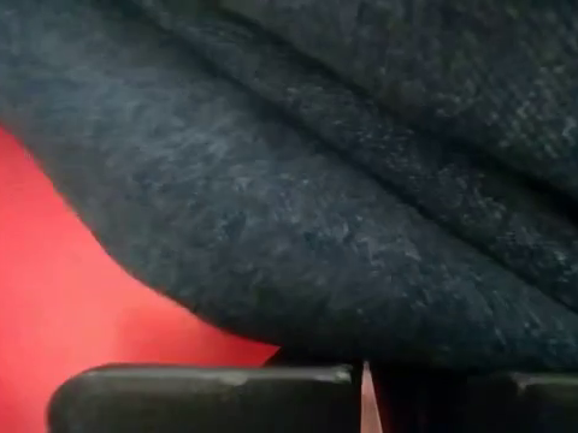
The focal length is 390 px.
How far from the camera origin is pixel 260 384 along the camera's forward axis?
0.035 meters

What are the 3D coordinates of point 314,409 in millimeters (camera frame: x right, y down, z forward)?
(2, 18, 35)

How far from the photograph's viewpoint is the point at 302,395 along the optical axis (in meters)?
0.035

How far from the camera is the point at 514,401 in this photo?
3.3 cm

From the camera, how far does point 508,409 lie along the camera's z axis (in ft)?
0.113

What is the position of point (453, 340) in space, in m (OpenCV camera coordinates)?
(0.025, 0.019, 0.057)

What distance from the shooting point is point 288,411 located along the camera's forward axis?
0.116 ft

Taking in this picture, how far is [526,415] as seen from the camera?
3.3cm

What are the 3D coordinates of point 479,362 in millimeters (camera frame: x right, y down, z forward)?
(28, 21, 55)

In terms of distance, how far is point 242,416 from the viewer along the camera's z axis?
0.118ft

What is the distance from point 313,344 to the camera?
6.3 centimetres

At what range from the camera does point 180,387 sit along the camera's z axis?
1.41 inches
